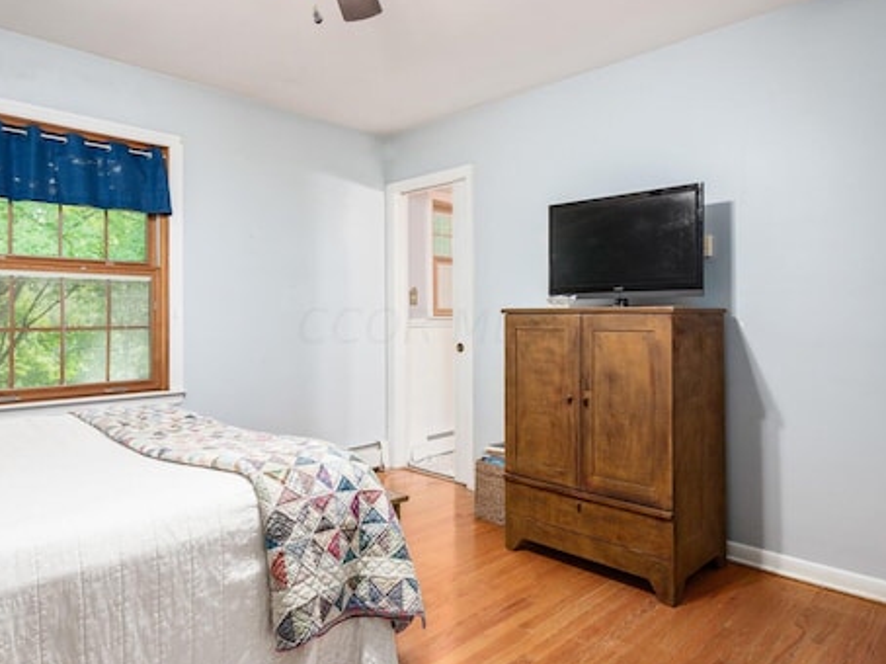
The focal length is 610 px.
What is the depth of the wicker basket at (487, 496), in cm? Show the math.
Opposite edges: (489, 461), (489, 522)
Real size ≈ 35.1 cm
Apparent size = 522 - 461 = 61 px
Depth = focal length * real size / apparent size = 610 * 35.1 / 61 = 351.0 cm
